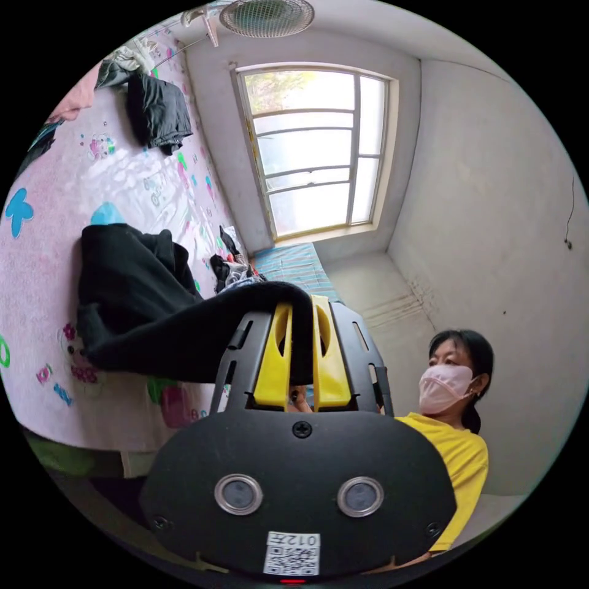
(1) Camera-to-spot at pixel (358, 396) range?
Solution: The camera is 2.4 in from the spot at pixel (358, 396).
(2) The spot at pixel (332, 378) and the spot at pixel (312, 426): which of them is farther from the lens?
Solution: The spot at pixel (332, 378) sits farther back.
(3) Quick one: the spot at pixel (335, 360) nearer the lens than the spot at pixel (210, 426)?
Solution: no
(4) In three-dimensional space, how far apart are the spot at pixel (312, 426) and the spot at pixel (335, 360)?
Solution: Somewhere around 1.4 in.
